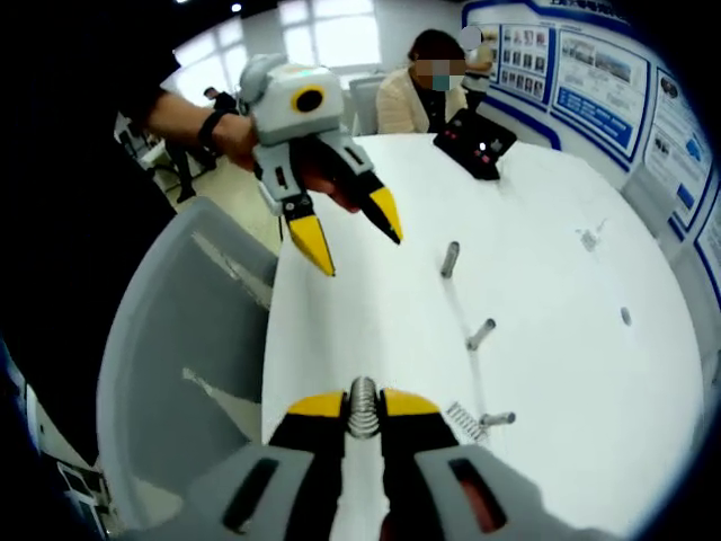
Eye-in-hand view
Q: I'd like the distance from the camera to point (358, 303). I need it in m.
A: about 0.290 m
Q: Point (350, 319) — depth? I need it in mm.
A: about 278 mm
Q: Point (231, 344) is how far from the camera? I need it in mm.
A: about 276 mm
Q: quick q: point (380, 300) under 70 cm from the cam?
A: yes
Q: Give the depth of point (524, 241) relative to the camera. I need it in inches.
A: about 13.1 in
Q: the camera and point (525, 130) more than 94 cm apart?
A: yes
